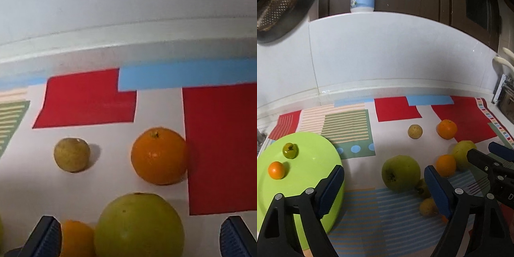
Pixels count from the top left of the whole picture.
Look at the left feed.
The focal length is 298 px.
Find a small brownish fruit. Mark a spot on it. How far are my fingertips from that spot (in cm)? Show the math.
Where the fingertips would meet: pixel (143, 222), depth ≈ 12.9 cm
Small brownish fruit: pixel (71, 153), depth ≈ 22.5 cm
Ahead = object depth - fingertip depth = 22.5 - 12.9 = 9.6 cm
Right of the fingertips ≈ -5.4 cm
Down from the fingertips ≈ -2.6 cm
Straight-line distance = sqrt(ahead^2 + right^2 + down^2) = sqrt(9.6^2 + (-5.4)^2 + (-2.6)^2) = 11.3 cm
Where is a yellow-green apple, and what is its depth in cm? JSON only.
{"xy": [139, 236], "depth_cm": 13.7}
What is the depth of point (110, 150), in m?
0.251
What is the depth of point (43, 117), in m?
0.301
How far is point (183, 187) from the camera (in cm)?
21.0
